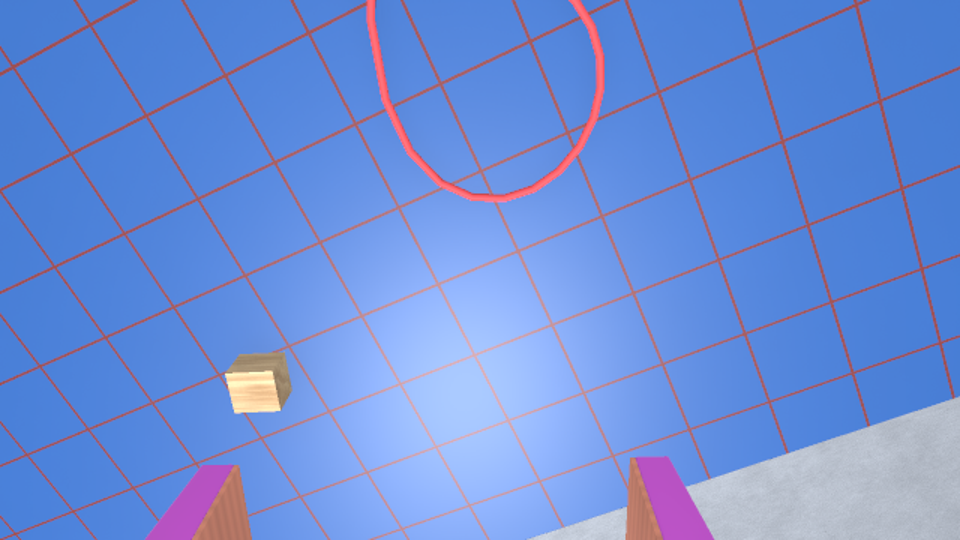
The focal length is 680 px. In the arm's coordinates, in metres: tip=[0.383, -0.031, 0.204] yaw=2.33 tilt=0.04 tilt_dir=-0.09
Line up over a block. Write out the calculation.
Block: pixel (258, 383)
Spot straight below the gripper: (477, 207)
Gap right in the image ≈ -0.092 m
Gap up in the image ≈ -0.070 m
Image right, in the arm's axes = (cos(yaw), sin(yaw)) = (cos(2.33), sin(2.33)) = (-0.688, 0.725)
Image up, in the arm's axes = (-sin(yaw), cos(yaw)) = (-0.725, -0.688)
Move = gap right × image right + gap up × image up = -0.092 × (-0.688, 0.725) + (-0.070) × (-0.725, -0.688) = (0.114, -0.019) m
Target = tip + move = (0.383, -0.031) + (0.114, -0.019) = (0.497, -0.050) m
Length of the move = √(0.114² + (-0.019)²) = 0.116 m
Lined up before the move (within 0.02 m)? 0.116 ≥ 0.02, so no
